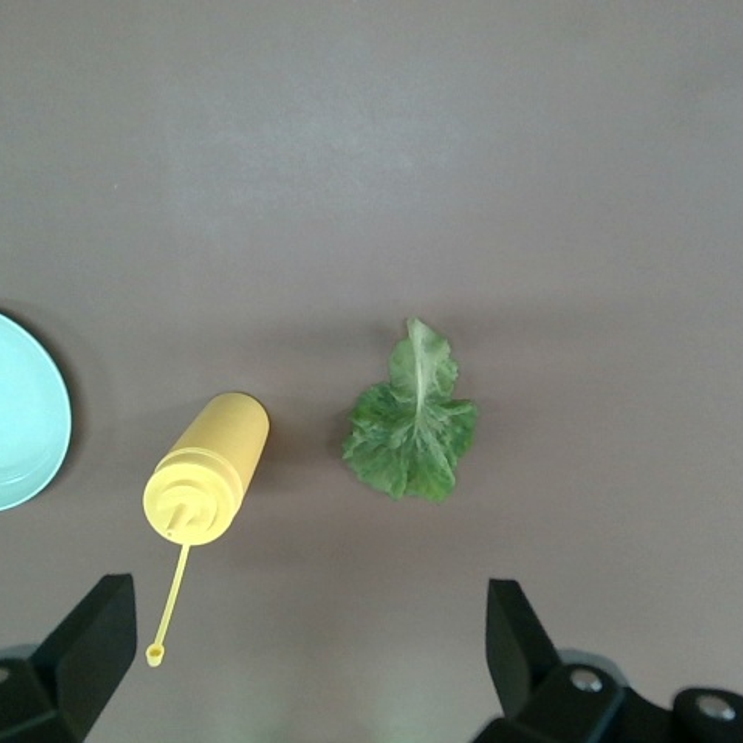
Question: If every pixel's y is replaced by the image height minus y, which side of the leaf does the yellow squeeze bottle at (195, 488) land on, left or right?
Answer: left

Question: If I want to set a napkin beside the leaf on the side facing the yellow squeeze bottle at (195, 488), which side of the leaf is that in the image, right or left?
Answer: left

